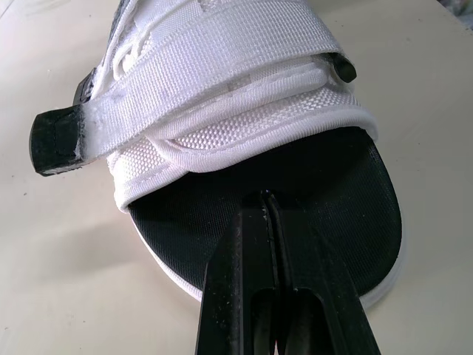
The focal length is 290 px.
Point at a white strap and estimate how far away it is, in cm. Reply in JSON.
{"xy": [244, 36], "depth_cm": 7.3}
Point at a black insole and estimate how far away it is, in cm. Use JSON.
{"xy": [332, 170], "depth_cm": 9.7}
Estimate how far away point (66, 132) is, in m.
0.084
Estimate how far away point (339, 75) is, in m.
0.080
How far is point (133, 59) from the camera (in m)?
0.086
